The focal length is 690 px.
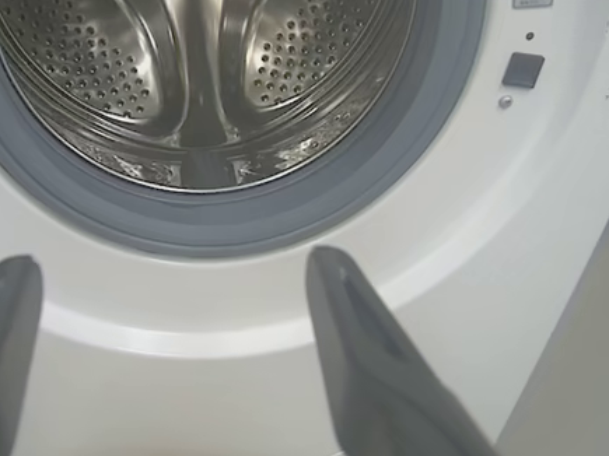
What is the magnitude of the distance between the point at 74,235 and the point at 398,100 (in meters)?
0.239

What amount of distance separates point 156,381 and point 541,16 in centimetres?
36.8

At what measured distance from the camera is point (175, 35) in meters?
0.750

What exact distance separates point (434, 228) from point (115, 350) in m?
0.249

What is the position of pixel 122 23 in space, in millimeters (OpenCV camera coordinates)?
(-197, -224, 730)

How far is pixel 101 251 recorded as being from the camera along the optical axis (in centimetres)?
47.8

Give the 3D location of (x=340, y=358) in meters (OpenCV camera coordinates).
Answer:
(0.004, 0.016, 0.088)

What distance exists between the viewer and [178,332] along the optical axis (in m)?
0.524

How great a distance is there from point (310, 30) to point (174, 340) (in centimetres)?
41.6

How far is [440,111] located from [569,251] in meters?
0.149

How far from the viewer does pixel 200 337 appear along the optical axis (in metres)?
0.526

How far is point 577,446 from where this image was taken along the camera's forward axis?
868 mm

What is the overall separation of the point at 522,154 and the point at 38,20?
0.503 metres

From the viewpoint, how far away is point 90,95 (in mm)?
748

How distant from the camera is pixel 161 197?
49.5 cm

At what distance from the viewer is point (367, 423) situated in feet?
0.265

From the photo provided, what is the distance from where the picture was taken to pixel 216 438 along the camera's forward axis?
0.570 m

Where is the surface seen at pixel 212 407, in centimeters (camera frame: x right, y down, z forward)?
(-7.3, 14.3, 55.1)
